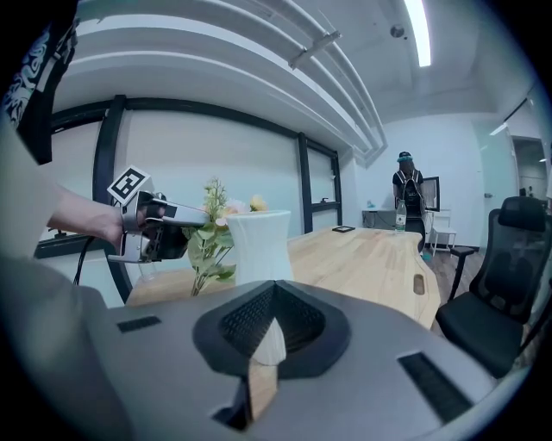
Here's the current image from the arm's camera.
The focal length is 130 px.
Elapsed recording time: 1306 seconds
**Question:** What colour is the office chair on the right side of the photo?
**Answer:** The office chair is black.

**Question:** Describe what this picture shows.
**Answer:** A wide-angle view of an office shows a hand-held gripper beside flowers and a vase at a long table, with a person standing in the background.

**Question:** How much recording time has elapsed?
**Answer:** The elapsed recording time is 1306 seconds.

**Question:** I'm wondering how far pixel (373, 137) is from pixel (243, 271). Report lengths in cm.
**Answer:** 275.2 centimetres

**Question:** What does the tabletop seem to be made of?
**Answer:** The tabletop seems to be made of light-coloured wood.

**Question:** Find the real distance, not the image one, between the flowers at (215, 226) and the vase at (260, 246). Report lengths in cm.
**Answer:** 11.8 centimetres

